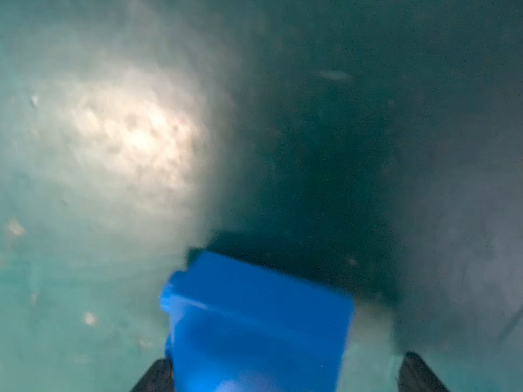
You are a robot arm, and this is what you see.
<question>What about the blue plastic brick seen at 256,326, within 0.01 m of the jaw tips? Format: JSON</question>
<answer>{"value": false}</answer>
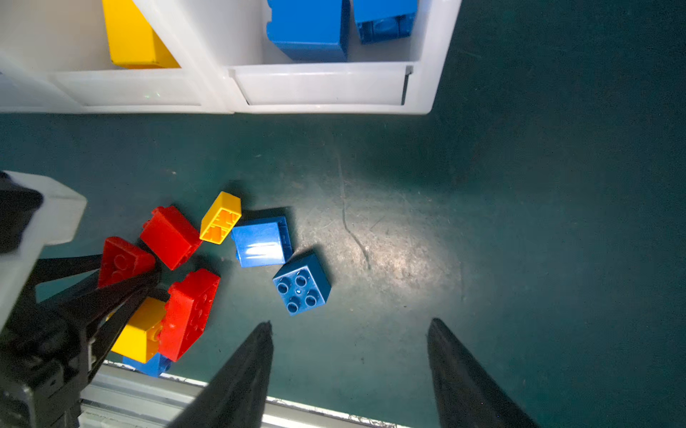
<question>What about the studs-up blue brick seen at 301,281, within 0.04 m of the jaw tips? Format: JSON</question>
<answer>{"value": false}</answer>
